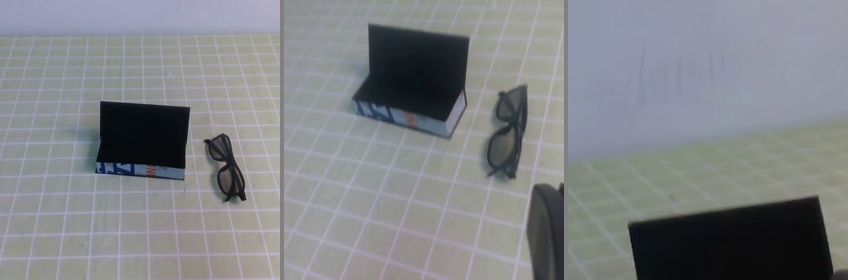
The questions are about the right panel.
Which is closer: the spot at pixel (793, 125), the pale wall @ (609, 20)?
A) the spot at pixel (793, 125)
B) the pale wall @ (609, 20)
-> B)
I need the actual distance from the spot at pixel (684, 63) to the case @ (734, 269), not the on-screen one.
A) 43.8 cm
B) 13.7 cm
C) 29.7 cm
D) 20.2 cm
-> A)
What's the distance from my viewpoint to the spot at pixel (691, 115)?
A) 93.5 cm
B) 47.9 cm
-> A)
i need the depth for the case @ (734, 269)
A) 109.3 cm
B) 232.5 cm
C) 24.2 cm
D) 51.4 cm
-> D)
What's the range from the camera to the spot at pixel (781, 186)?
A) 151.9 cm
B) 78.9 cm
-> B)
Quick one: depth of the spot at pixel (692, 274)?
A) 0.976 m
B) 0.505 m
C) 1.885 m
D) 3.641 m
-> B)
